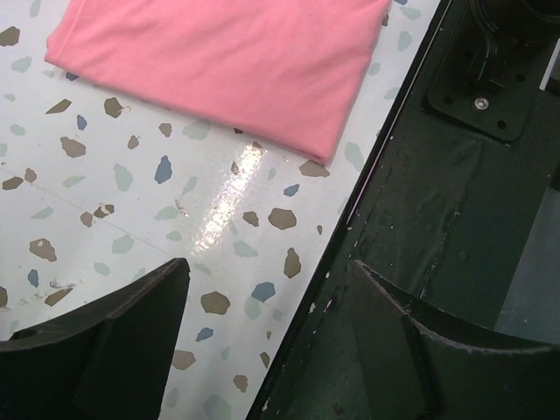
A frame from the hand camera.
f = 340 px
Need depth of the pink folded cloth @ (228, 61) from the camera. Report lengths in meters. No need to be exact.
0.24
For the log: distance between the spot at (404, 35) and the pink folded cloth @ (228, 61), in meters? No need to be exact.
0.14
Taking depth into account, what's the distance between the spot at (462, 56) and the spot at (220, 23), in meters? No need to be exact.
0.18
For this image, determine the depth of the spot at (188, 70). Report lengths in meters. No need to be exact.
0.24
Find out if the spot at (220, 23) is farther than 0.4 metres from the camera
Nope.
What's the camera's distance to the spot at (521, 217), in meters? No need to be exact.
0.23
